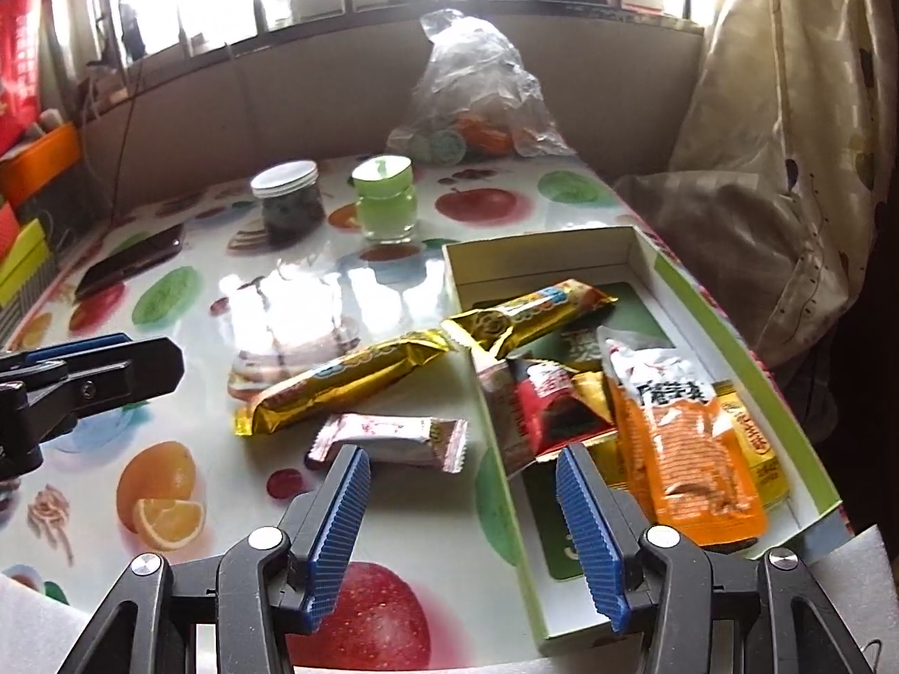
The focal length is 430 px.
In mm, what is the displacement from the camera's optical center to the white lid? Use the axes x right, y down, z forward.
(-160, -164, 376)
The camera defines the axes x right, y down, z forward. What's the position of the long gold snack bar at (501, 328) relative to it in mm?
(21, -7, 211)
